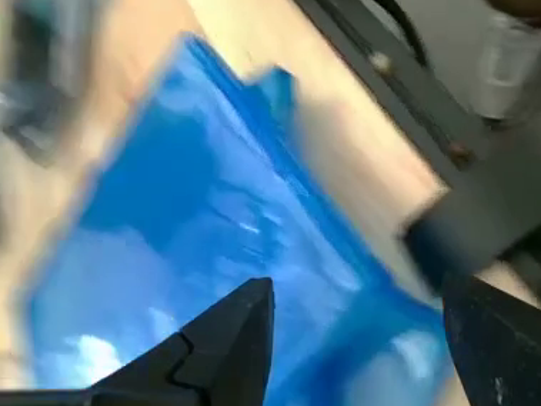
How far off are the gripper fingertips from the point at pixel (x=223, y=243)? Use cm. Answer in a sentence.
That's about 5.8 cm.

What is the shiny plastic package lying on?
A light wood-coloured surface

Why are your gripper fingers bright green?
They aren't green; the gripper fingers in view are black.

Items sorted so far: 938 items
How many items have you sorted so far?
938 items

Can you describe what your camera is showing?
A blurry close-up shows a shiny blue plastic package on a light wood-coloured surface, with black gripper fingers at the bottom edge and some dark and metallic items around it.

